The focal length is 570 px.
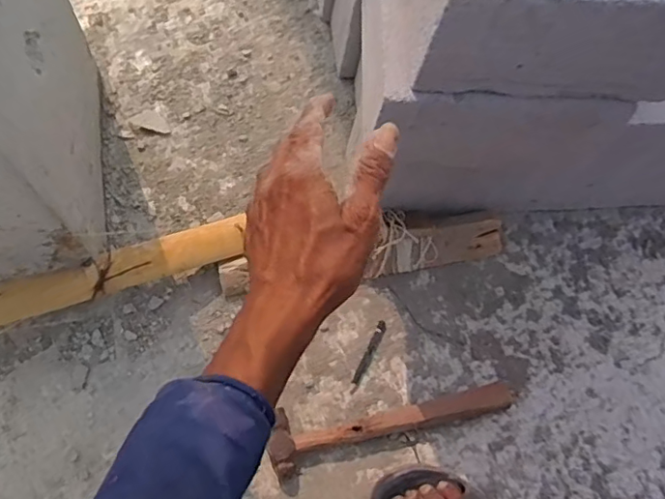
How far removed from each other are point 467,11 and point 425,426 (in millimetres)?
444

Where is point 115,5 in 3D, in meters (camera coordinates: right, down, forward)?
(-0.321, -0.360, 0.821)

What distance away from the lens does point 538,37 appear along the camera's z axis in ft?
1.309

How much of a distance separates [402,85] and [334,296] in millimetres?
205

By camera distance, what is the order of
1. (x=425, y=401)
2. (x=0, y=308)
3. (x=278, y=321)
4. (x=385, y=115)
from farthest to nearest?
(x=425, y=401)
(x=0, y=308)
(x=385, y=115)
(x=278, y=321)

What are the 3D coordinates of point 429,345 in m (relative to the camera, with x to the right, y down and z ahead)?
(0.116, 0.118, 0.701)

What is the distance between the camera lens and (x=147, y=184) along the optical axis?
72.0 cm

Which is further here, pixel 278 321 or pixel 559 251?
pixel 559 251

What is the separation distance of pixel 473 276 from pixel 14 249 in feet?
1.750

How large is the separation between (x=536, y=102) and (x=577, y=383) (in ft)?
1.270

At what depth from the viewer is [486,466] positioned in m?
0.657

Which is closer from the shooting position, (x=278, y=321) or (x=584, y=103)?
(x=278, y=321)

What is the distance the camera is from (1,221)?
0.479m

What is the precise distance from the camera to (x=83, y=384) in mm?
632

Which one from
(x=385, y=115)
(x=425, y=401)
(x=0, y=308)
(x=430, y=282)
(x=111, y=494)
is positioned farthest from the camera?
(x=430, y=282)

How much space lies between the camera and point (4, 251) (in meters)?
0.539

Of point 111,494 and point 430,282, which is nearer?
point 111,494

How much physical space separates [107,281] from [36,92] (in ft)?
0.694

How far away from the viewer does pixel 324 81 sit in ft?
2.691

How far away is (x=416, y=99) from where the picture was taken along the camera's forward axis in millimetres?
449

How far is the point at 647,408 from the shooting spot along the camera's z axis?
2.323 feet

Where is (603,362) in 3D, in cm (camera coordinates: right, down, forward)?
(32.6, 13.8, 71.9)

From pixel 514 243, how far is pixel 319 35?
40.6 centimetres
